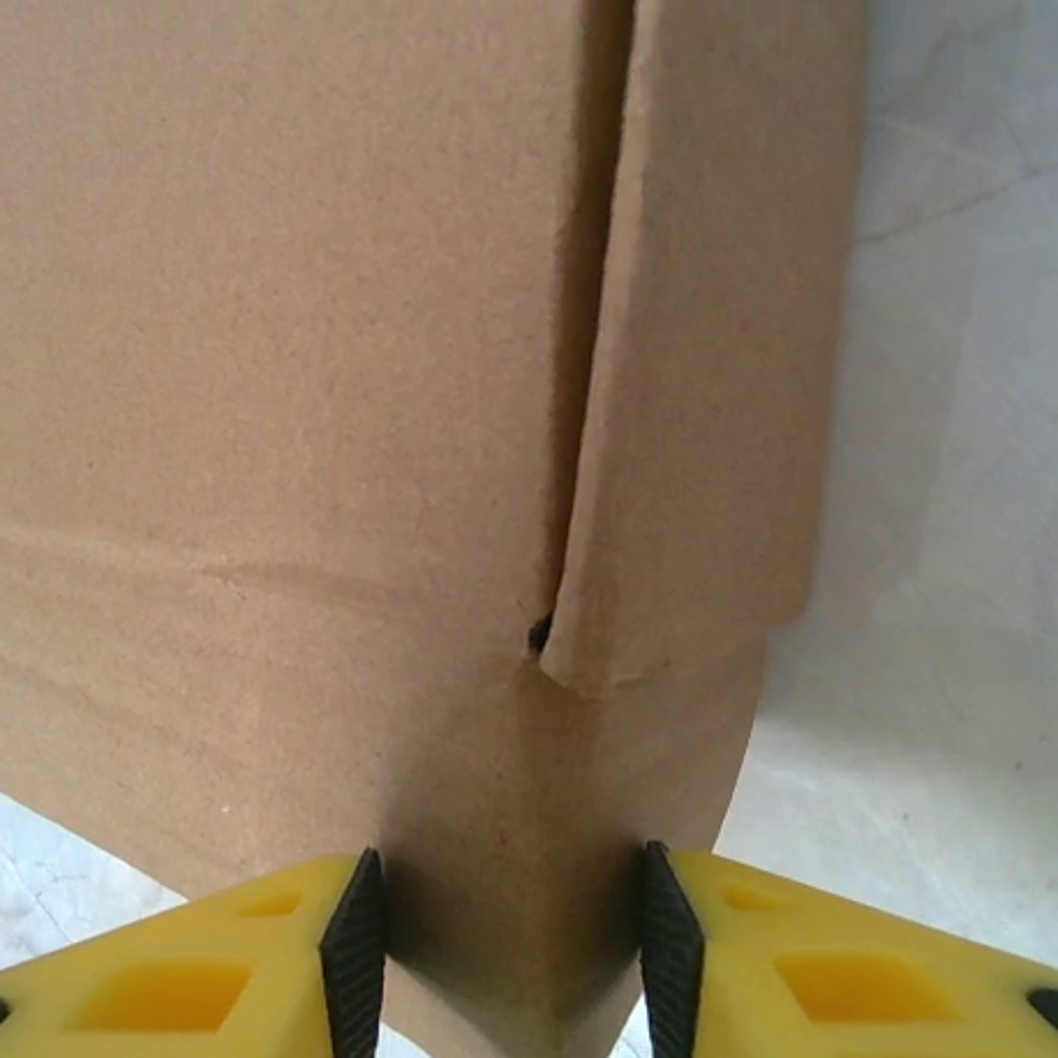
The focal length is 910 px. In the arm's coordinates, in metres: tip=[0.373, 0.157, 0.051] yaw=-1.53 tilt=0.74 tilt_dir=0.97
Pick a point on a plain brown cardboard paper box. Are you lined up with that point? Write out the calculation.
Plain brown cardboard paper box: pixel (248, 356)
Going straight down, the gripper lands at: (511, 899)
Error right in the image: about -0.027 m
Error up in the image: about 0.056 m
Image right, in the arm's axes = (cos(yaw), sin(yaw)) = (cos(-1.53), sin(-1.53)) = (0.041, -0.999)
Image up, in the arm's axes = (-sin(yaw), cos(yaw)) = (0.999, 0.041)
Move = error right * image right + error up * image up = -0.027 * (0.041, -0.999) + 0.056 * (0.999, 0.041) = (0.055, 0.029) m
Target = tip + move = (0.373, 0.157) + (0.055, 0.029) = (0.428, 0.186) m
Length of the move = sqrt(0.055^2 + 0.029^2) = 0.062 m
Lined up (within 0.02 m)? 0.062 >= 0.02, so no
